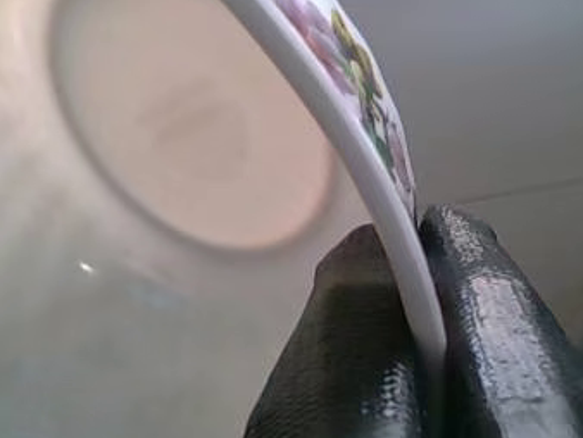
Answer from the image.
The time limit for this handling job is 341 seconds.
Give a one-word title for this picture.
Grasp
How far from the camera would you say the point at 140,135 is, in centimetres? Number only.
16.2
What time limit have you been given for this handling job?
341 seconds
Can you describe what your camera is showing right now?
Two dark, shiny gripper fingers pinch the rim of a white dish decorated with flowers, with a blurry pale surface bearing a round shape behind it.
